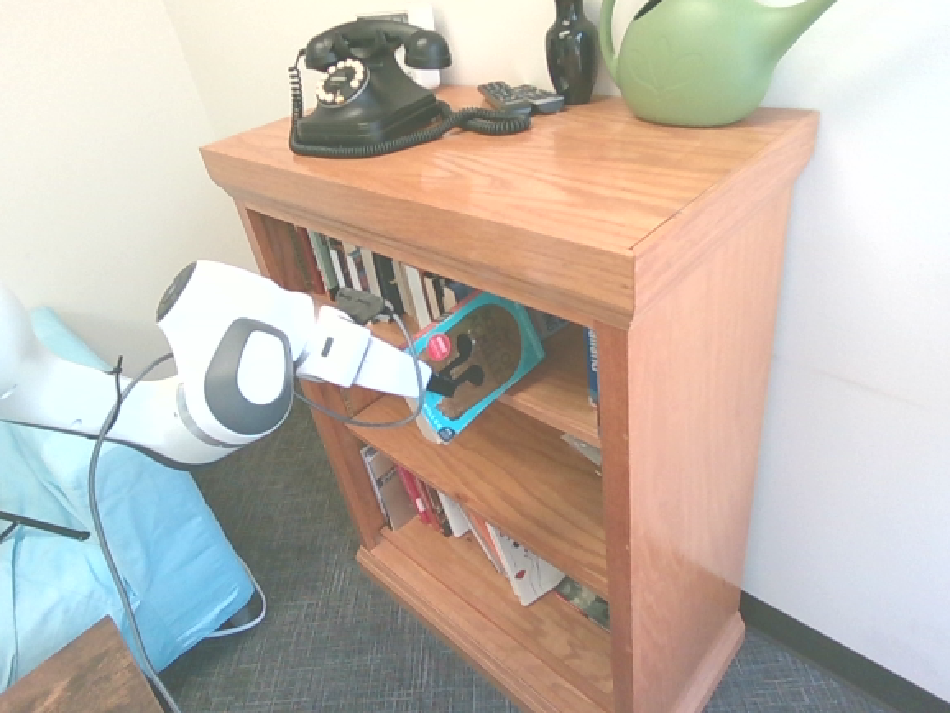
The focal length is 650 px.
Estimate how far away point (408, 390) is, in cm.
66.9
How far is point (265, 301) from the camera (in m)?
0.628
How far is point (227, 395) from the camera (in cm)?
56.0
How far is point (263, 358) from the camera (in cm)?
58.8
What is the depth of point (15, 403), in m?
0.512
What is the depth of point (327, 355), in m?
0.654
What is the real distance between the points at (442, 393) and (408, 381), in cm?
13.6
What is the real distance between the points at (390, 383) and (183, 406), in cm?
19.3
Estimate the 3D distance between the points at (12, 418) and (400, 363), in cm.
33.2
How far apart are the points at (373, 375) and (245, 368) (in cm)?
13.0
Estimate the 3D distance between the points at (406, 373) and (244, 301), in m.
0.174
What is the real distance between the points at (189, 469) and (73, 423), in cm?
11.8
